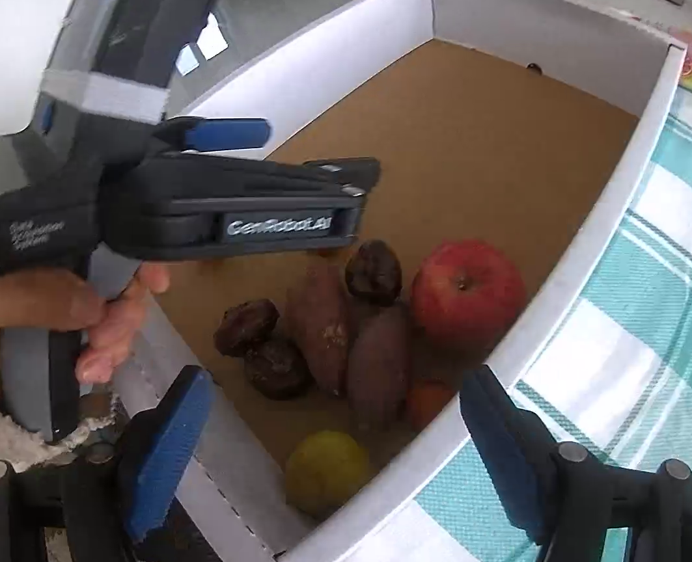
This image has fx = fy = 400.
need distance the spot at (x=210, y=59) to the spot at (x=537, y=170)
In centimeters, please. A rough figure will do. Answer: 203 centimeters
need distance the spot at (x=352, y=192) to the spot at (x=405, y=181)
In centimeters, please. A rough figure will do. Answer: 19 centimeters
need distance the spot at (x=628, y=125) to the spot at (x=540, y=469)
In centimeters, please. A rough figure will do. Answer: 37 centimeters
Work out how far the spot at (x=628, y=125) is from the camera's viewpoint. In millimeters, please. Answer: 290 millimeters
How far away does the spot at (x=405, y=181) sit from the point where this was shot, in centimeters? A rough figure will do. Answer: 31 centimeters
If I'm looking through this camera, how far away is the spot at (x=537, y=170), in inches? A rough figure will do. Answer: 11 inches
